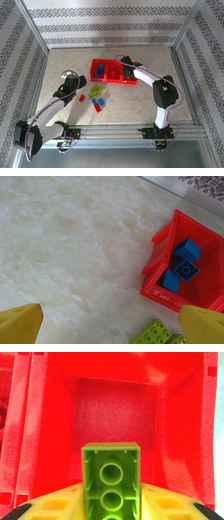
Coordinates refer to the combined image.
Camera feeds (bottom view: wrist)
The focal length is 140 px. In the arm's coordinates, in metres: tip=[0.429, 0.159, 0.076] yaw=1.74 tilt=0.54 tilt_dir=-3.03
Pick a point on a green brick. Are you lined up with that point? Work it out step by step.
Green brick: at (111, 471)
Spot straight below the gripper: (113, 489)
Offset right in the picture ≈ -0.001 m
Offset up in the picture ≈ 0.013 m
Picture right, in the arm's axes = (cos(yaw), sin(yaw)) = (cos(1.74), sin(1.74)) = (-0.168, 0.986)
Picture up, in the arm's axes = (-sin(yaw), cos(yaw)) = (-0.986, -0.168)
Move = offset right × picture right + offset up × picture up = -0.001 × (-0.168, 0.986) + 0.013 × (-0.986, -0.168) = (-0.013, -0.003) m
Goal = tip + move = (0.429, 0.159) + (-0.013, -0.003) = (0.416, 0.156) m
Distance to move = √((-0.013)² + (-0.003)²) = 0.013 m
Lined up (within 0.02 m)? 0.013 < 0.02, so yes
